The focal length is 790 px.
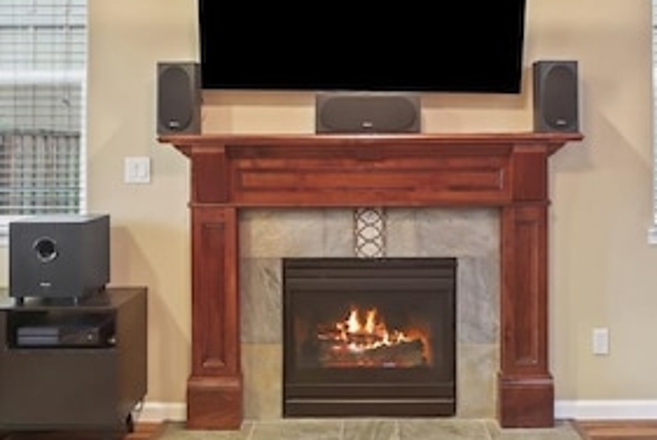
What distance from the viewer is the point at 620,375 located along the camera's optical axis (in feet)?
12.4

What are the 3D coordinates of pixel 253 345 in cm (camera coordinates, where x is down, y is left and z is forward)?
(57, 34, 379)

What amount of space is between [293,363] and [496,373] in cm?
95

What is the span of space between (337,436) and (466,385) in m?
0.65

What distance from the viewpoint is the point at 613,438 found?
3538mm

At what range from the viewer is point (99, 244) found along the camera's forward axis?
11.6 ft

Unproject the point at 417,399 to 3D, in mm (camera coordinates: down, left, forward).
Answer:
(819, -421, 3771)

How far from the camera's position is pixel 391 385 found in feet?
12.4

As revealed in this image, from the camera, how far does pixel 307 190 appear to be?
361 centimetres

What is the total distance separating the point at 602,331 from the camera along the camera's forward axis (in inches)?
148

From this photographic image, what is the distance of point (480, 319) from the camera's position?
374 cm

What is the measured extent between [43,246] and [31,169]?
630mm

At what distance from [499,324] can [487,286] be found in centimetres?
18

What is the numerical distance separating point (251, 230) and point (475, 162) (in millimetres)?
1088

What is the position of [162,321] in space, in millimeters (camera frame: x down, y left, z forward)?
(467, 776, 3868)

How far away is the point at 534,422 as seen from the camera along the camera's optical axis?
3.63 meters

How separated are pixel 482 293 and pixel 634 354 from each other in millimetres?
794

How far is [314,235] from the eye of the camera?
3.74 metres
